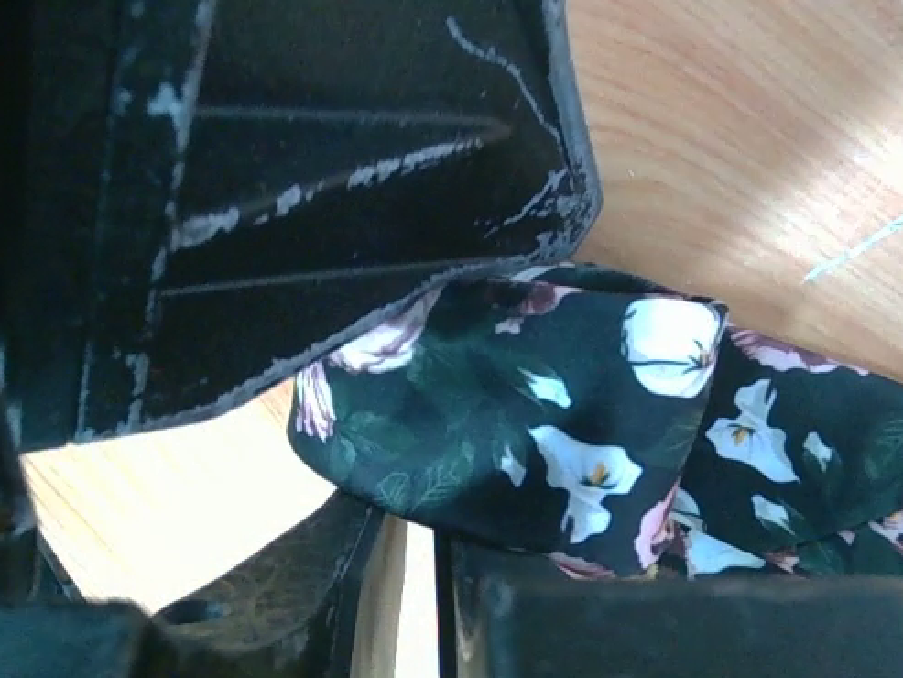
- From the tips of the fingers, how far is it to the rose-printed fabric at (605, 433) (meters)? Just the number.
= 0.060
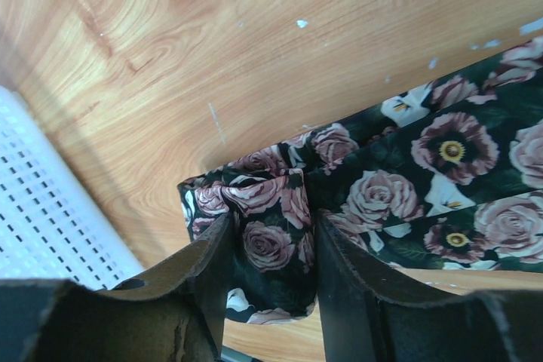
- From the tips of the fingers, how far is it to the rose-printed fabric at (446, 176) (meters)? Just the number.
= 0.075
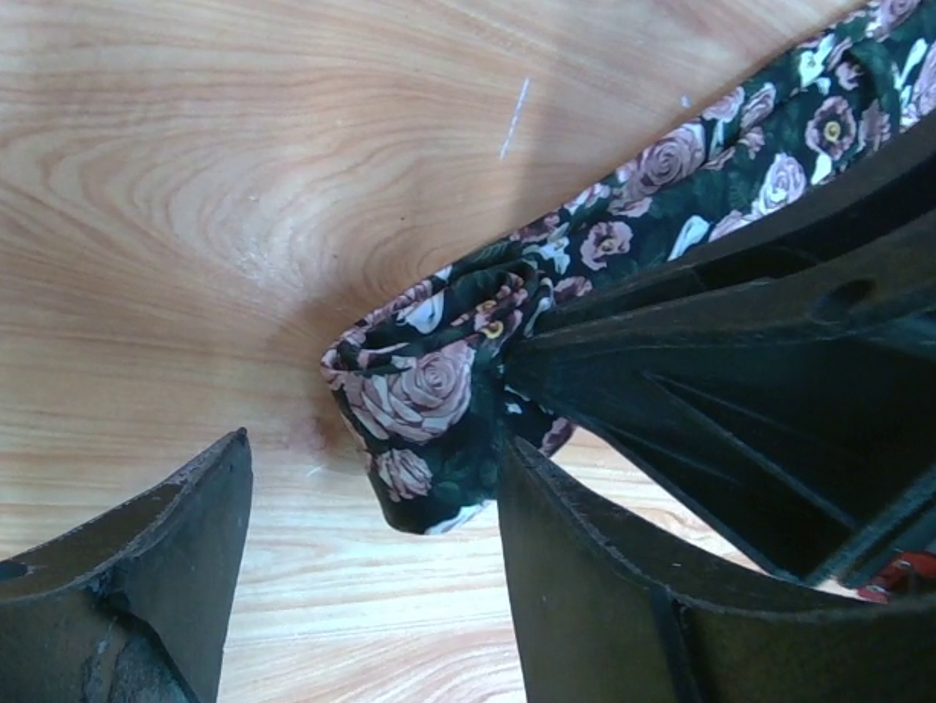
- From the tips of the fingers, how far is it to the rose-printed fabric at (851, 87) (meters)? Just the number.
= 0.227
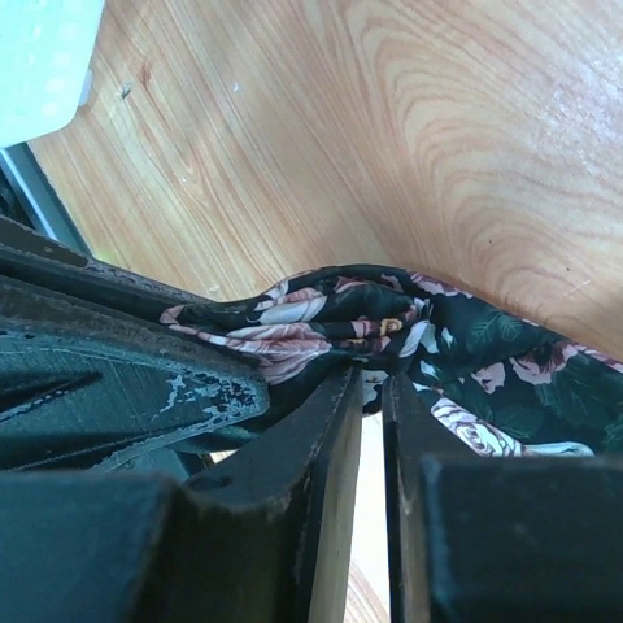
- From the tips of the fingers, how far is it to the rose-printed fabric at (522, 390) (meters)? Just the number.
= 0.040
